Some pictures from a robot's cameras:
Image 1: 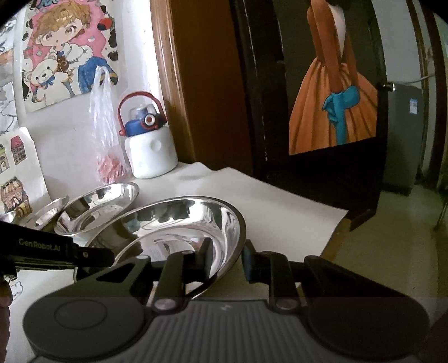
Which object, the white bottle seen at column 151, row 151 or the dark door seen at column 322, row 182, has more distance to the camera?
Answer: Of the white bottle seen at column 151, row 151 and the dark door seen at column 322, row 182, the one with the larger depth is the dark door.
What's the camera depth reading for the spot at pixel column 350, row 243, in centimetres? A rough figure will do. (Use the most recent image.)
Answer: Measured from the camera, the spot at pixel column 350, row 243 is 99 centimetres away.
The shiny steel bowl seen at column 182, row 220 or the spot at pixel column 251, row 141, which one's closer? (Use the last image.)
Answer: In the depth comparison of the spot at pixel column 251, row 141 and the shiny steel bowl seen at column 182, row 220, the closer one is the shiny steel bowl seen at column 182, row 220.
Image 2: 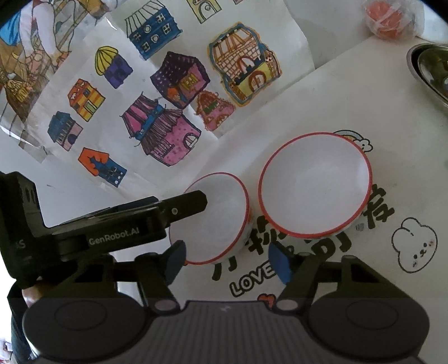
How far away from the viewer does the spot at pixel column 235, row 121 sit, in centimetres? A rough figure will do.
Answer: Along the camera's viewing axis, the spot at pixel column 235, row 121 is 28 centimetres out.
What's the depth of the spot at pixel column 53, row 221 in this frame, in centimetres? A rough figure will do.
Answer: Relative to the camera, the spot at pixel column 53, row 221 sits at a depth of 28 centimetres.
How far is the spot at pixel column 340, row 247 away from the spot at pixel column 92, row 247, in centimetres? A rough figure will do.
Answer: distance from the spot at pixel column 340, row 247 to the spot at pixel column 92, row 247 is roughly 18 centimetres
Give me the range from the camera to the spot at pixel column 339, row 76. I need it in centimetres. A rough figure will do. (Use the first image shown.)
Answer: The range from the camera to the spot at pixel column 339, row 76 is 63 centimetres.
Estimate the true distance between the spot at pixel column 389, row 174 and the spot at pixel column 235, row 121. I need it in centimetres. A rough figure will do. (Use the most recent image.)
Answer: The vector from the spot at pixel column 389, row 174 to the spot at pixel column 235, row 121 has a length of 21 centimetres.
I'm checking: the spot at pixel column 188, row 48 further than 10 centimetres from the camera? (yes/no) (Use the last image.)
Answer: yes
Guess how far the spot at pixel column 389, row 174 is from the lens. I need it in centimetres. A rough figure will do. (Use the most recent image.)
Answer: The spot at pixel column 389, row 174 appears at a camera distance of 14 centimetres.
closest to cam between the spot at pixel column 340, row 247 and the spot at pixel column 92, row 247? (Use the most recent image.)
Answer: Out of the spot at pixel column 340, row 247 and the spot at pixel column 92, row 247, closest to the camera is the spot at pixel column 92, row 247.
